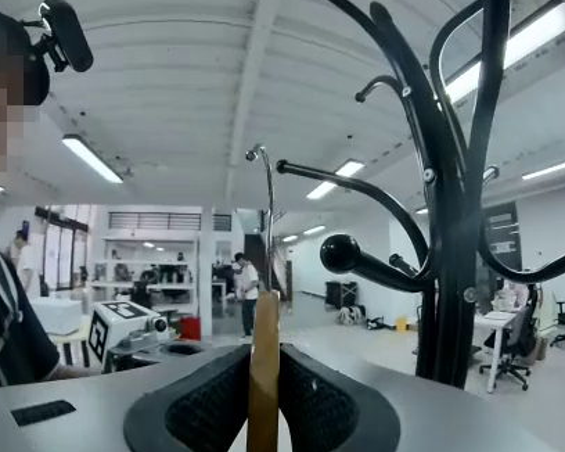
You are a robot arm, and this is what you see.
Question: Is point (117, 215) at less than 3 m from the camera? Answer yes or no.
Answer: No.

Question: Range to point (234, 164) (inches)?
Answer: The camera is 105.5 in from point (234, 164).

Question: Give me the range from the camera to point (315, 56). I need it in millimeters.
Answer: 1380 mm.

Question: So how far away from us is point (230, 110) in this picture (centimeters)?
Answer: About 196.8 cm from the camera.

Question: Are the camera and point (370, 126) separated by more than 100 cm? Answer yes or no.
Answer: Yes.

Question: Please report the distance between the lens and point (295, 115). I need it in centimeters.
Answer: 208.0 cm or so.

